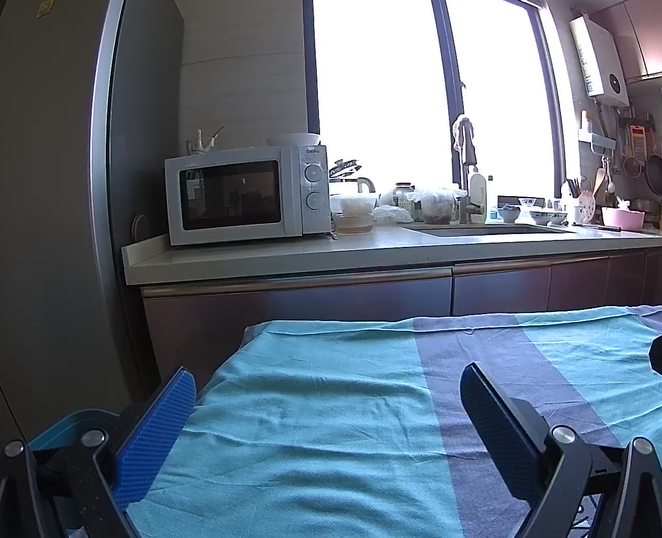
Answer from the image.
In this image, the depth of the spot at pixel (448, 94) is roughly 132 cm.
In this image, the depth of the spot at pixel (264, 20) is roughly 105 cm.
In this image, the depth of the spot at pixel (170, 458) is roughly 21 cm.
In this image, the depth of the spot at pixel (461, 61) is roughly 131 cm.
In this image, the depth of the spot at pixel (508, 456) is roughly 7 cm.
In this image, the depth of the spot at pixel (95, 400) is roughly 58 cm.
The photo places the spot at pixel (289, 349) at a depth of 42 cm.
